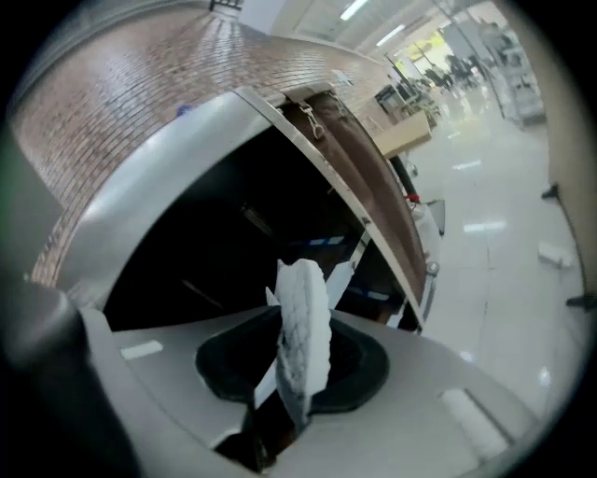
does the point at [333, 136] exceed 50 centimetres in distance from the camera No.
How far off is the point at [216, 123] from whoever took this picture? Maybe 12.1 centimetres.
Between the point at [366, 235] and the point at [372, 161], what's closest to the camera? That would be the point at [366, 235].
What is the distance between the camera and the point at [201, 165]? 11.4 centimetres from the camera.
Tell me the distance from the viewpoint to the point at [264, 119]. It's about 14.9 centimetres away.
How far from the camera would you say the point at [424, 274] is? Around 52.3 centimetres.
